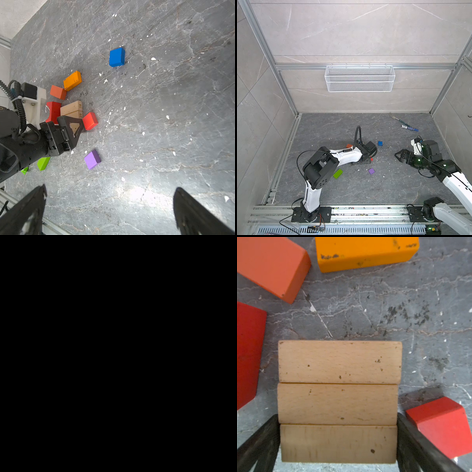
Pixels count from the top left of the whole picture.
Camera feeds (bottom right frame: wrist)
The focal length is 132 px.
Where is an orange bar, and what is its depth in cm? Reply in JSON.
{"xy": [365, 251], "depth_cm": 7.4}
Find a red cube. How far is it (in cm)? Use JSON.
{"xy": [441, 424], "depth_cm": 8.2}
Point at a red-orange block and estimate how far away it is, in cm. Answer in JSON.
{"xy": [256, 263], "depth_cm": 7.5}
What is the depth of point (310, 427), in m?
0.083
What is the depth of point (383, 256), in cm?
7.7
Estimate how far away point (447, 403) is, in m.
0.089
